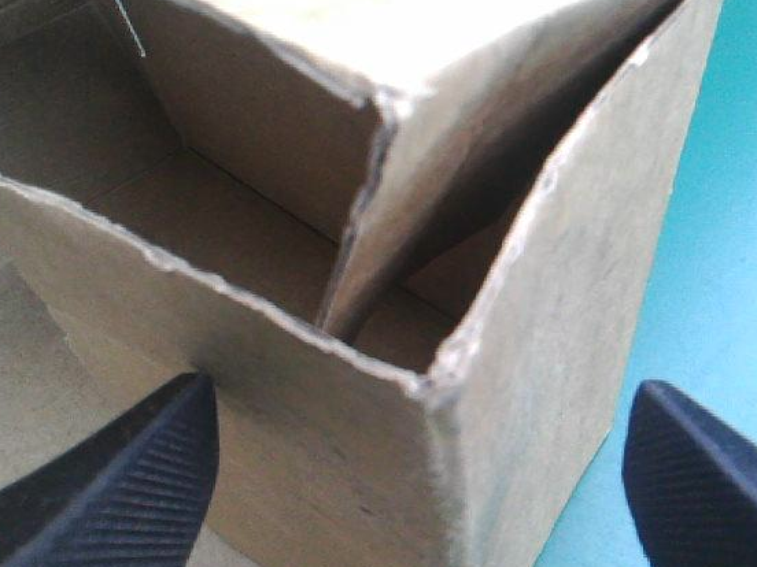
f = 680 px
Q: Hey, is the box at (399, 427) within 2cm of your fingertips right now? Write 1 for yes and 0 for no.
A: 0
